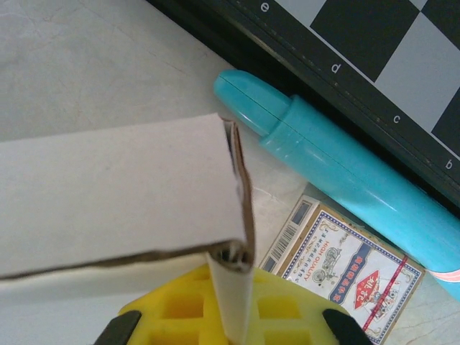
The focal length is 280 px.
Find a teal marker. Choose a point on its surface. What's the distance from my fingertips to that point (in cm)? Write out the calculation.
Where the fingertips would meet: at (231, 280), depth ≈ 9.3 cm
Teal marker: at (345, 166), depth ≈ 14.1 cm
Forward = object depth - fingertip depth = 14.1 - 9.3 = 4.8 cm
Right of the fingertips ≈ 5.8 cm
Down from the fingertips ≈ -3.9 cm
Straight-line distance = sqrt(forward^2 + right^2 + down^2) = sqrt(4.8^2 + 5.8^2 + (-3.9)^2) = 8.5 cm
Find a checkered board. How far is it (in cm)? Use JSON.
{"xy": [374, 57], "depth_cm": 12.6}
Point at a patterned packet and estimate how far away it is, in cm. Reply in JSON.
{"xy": [345, 277], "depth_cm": 16.1}
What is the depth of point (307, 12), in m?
0.118
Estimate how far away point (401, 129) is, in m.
0.133
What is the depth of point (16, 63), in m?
0.133
